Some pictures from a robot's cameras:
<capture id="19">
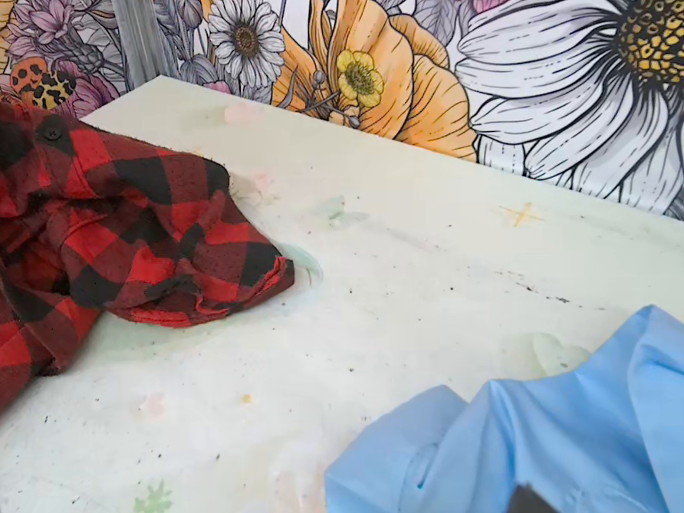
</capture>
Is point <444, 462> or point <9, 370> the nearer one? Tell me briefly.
It's point <444, 462>.
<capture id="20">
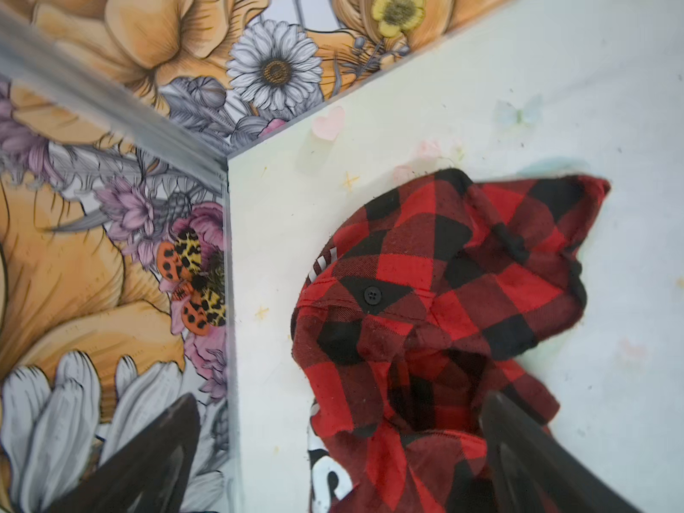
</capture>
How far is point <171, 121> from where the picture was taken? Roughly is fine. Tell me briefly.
I'd say 43 centimeters.
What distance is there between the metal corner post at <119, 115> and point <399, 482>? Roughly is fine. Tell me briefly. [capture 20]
Looks like 49 centimeters.
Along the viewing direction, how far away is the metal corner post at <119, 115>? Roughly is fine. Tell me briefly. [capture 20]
Looks like 38 centimeters.
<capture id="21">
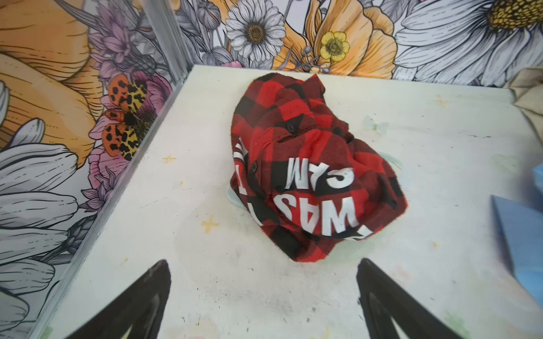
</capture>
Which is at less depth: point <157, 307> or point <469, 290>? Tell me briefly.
Point <157, 307> sits closer.
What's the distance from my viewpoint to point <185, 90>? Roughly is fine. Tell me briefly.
About 43 centimeters from the camera.
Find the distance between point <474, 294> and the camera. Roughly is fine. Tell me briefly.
It's 22 centimeters away.
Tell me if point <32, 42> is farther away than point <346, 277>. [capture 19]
yes
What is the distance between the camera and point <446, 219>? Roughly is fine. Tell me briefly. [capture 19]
That's 45 centimeters.
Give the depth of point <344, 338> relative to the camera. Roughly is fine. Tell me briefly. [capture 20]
21 centimeters.
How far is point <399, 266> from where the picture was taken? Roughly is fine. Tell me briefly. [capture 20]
Depth: 21 centimeters.
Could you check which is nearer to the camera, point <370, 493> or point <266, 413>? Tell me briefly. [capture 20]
Looks like point <370, 493>.
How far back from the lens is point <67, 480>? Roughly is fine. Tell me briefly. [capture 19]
29 centimeters, roughly.
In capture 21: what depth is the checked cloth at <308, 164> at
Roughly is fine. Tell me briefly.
Somewhere near 21 centimeters.
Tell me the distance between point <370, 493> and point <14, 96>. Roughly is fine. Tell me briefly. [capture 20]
It's about 48 centimeters.
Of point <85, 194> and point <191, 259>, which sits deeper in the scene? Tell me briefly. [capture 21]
Probably point <85, 194>.
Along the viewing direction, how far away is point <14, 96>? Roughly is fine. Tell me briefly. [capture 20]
It's about 29 centimeters away.
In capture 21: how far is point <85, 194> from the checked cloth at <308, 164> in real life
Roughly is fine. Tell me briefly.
I'd say 35 centimeters.
